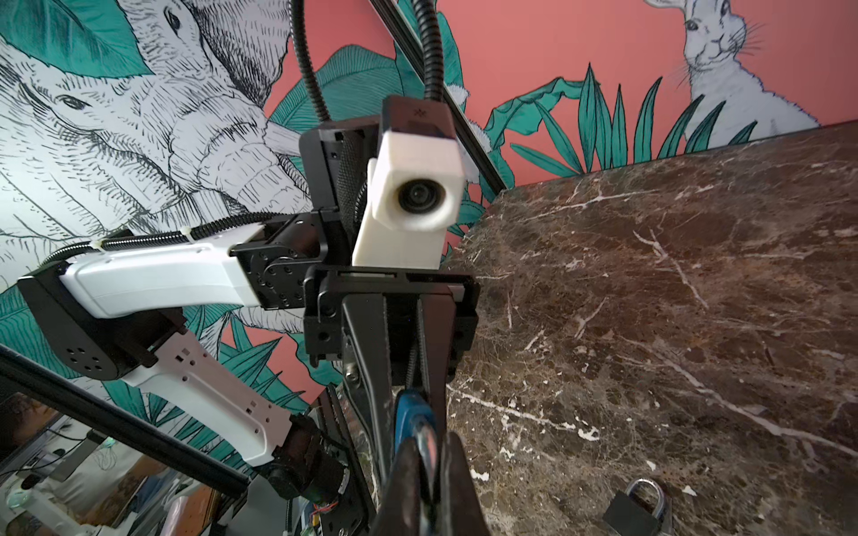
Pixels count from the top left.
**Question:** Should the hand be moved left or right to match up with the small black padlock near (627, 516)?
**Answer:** right

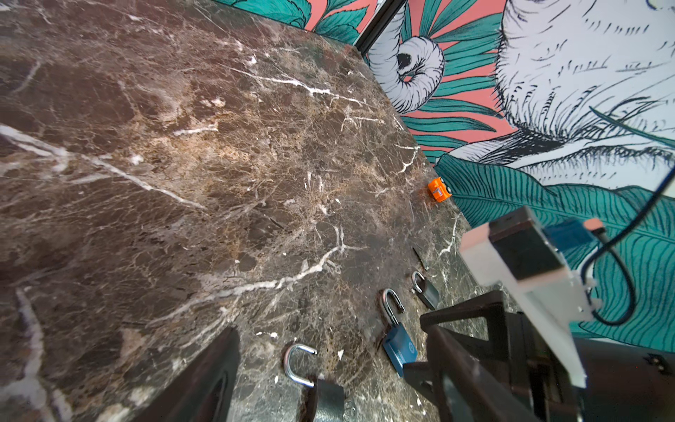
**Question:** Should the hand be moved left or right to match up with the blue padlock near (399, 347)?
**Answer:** right

